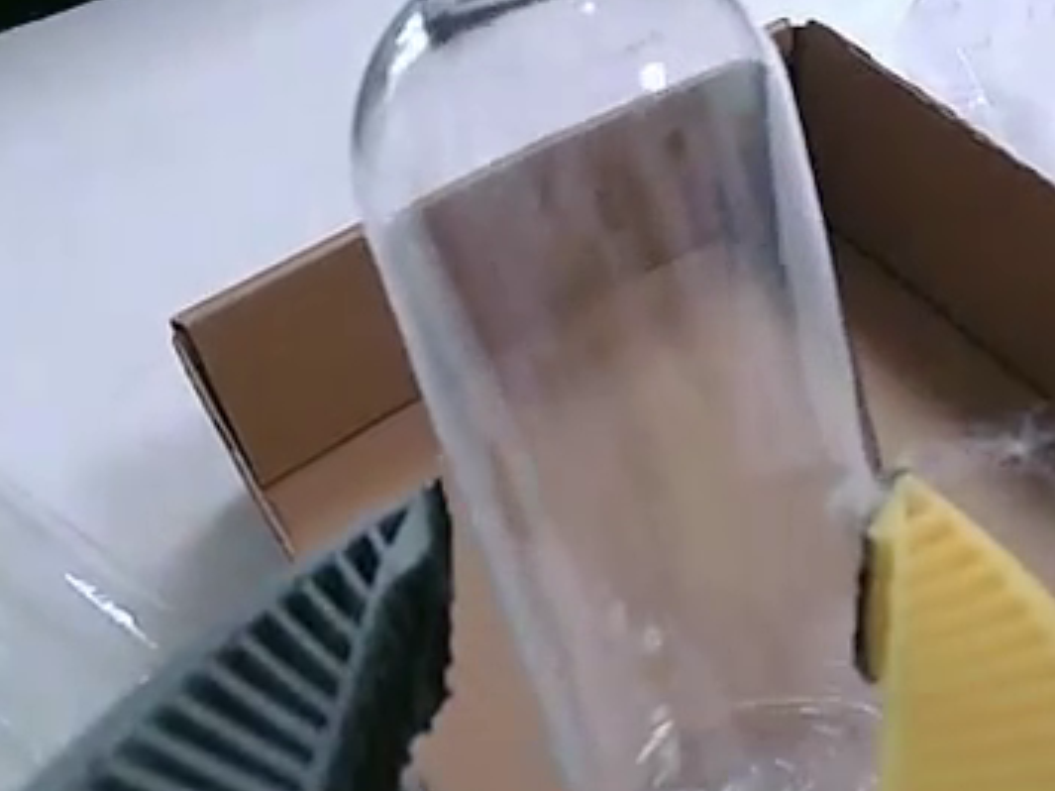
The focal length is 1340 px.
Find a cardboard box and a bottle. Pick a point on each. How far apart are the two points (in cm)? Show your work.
Cardboard box: pixel (997, 295), depth ~ 29.1 cm
Bottle: pixel (586, 191), depth ~ 12.3 cm
Difference across the image ~ 9.6 cm
Depth difference = 29.1 - 12.3 = 16.8 cm
Distance = sqrt(difference across the image**2 + depth difference**2) = sqrt(9.6**2 + 16.8**2) = 19.3 cm
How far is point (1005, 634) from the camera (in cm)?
10.8
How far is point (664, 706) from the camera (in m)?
0.144
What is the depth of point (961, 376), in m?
0.298
